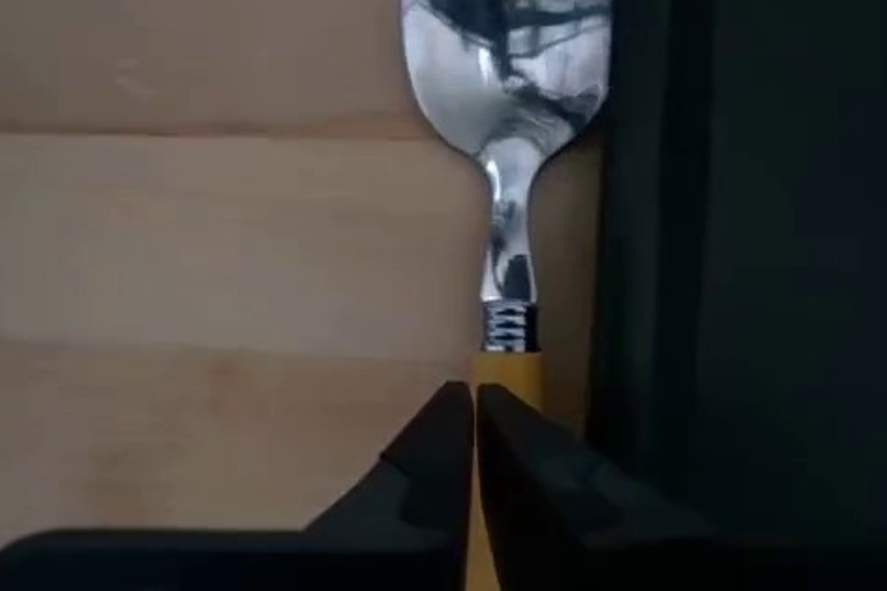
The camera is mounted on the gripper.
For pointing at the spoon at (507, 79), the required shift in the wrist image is up.
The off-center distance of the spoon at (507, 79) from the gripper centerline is 7 mm right.
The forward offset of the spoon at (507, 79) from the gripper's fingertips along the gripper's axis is 39 mm.
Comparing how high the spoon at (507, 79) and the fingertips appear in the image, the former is higher.
